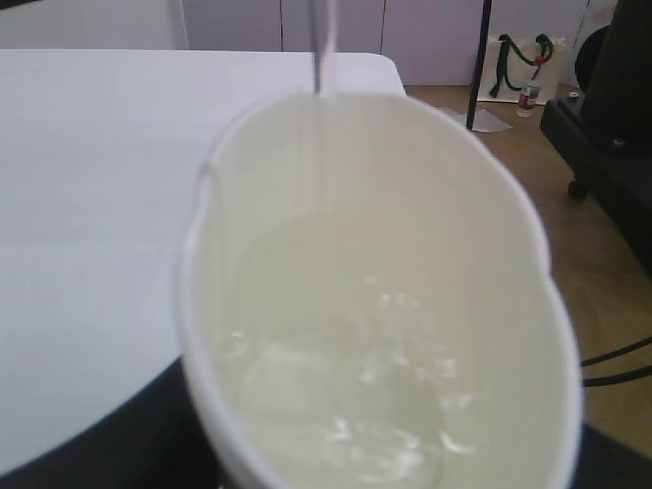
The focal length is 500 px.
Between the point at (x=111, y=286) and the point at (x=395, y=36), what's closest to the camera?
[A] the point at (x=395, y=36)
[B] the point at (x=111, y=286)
B
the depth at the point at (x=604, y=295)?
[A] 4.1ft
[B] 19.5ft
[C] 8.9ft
A
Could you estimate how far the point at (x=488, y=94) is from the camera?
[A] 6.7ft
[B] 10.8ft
A
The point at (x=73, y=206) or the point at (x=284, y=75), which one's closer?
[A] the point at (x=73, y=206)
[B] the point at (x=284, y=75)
A
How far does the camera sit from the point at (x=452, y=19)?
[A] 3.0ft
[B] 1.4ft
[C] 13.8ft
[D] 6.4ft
D
